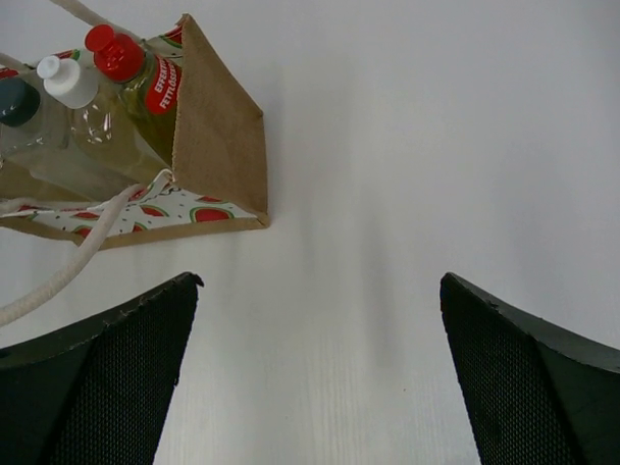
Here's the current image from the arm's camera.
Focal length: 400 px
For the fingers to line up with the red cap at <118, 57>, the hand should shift 12.9 cm to the left.
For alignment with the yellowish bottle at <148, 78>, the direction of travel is left.
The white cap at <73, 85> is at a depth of 27.8 cm.
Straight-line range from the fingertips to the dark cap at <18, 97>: 28.4 cm.
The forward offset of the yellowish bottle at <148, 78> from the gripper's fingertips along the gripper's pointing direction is 17.2 cm.
